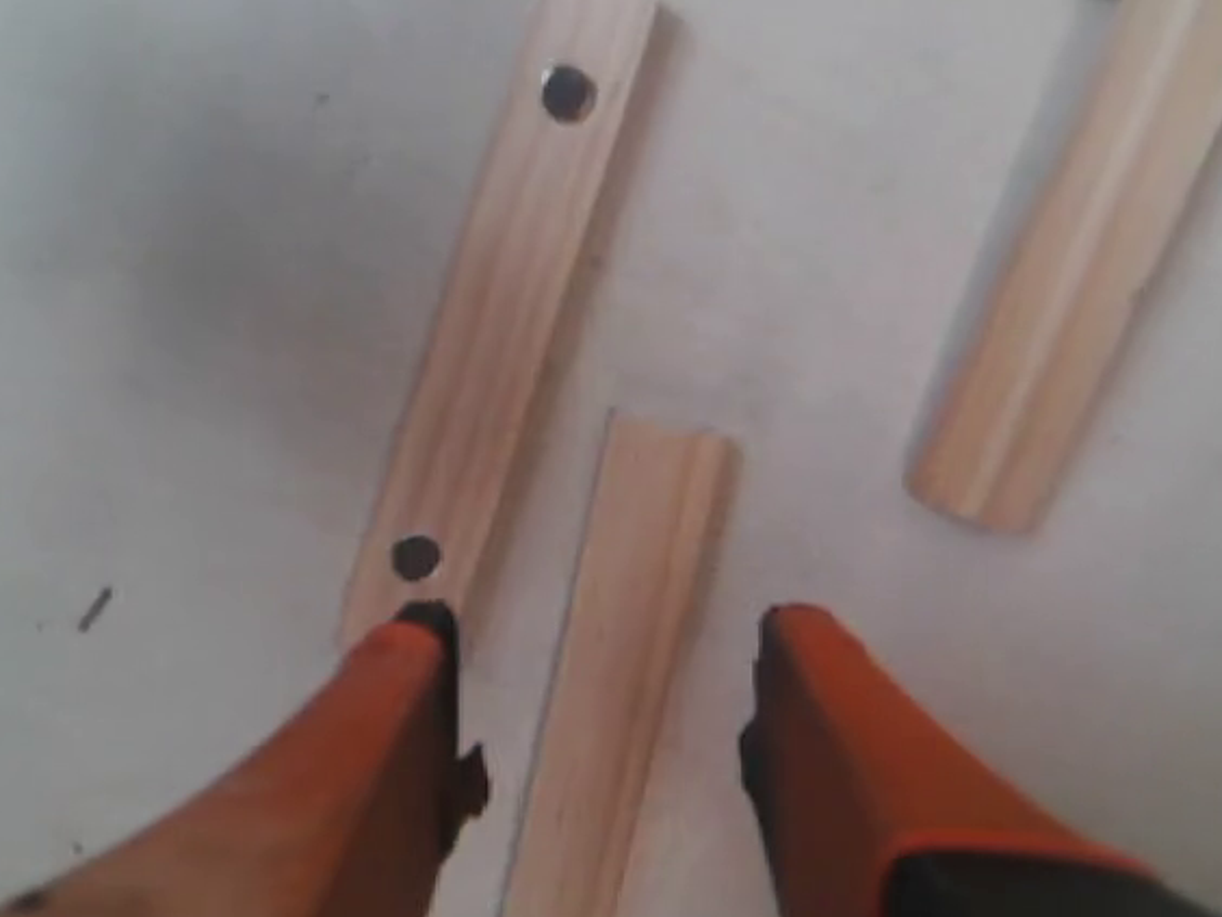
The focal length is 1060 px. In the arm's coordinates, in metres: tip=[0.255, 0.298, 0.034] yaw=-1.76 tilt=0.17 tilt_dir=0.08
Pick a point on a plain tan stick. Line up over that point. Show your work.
Plain tan stick: pixel (629, 640)
Where the gripper would land: (626, 544)
Offset right in the picture ≈ 0.001 m
Offset up in the picture ≈ -0.016 m
Picture right, in the arm's axes = (cos(yaw), sin(yaw)) = (cos(-1.76), sin(-1.76)) = (-0.188, -0.982)
Picture up, in the arm's axes = (-sin(yaw), cos(yaw)) = (0.982, -0.188)
Move = offset right · picture right + offset up · picture up = 0.001 · (-0.188, -0.982) + (-0.016) · (0.982, -0.188) = (-0.016, 0.002) m
Goal = tip + move = (0.255, 0.298) + (-0.016, 0.002) = (0.239, 0.300) m
Length of the move = √((-0.016)² + 0.002²) = 0.016 m
Lined up to begin with (within 0.02 m)? 0.016 < 0.02, so yes
